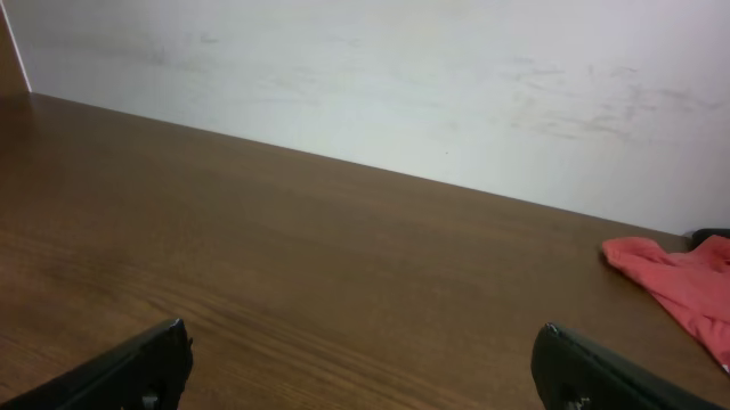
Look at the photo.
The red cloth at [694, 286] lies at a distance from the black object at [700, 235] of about 17.2 cm.
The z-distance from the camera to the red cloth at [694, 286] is 40.2 cm.
